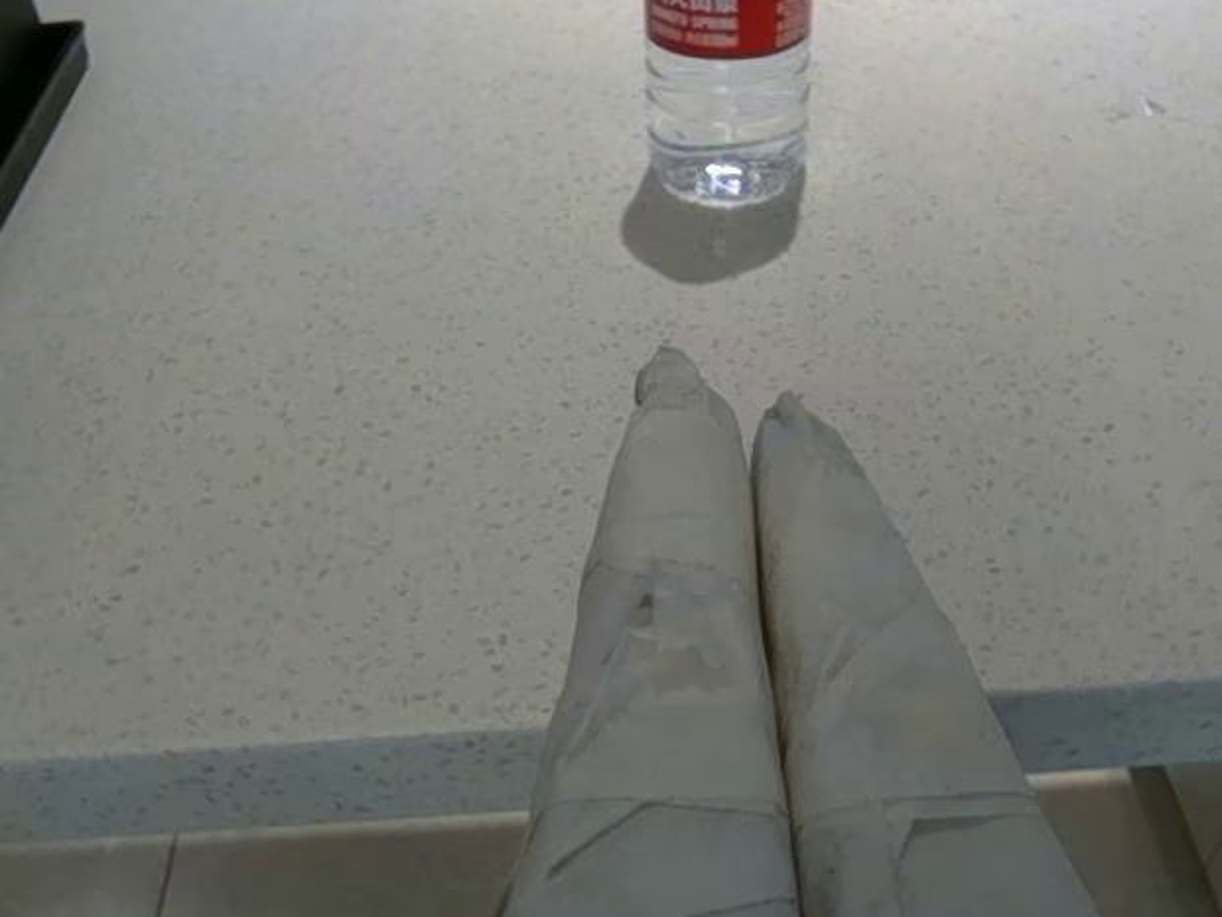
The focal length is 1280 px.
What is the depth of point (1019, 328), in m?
0.434
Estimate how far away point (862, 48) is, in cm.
58.7
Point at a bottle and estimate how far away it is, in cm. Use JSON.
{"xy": [749, 56], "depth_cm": 45.4}
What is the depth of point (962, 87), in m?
0.555
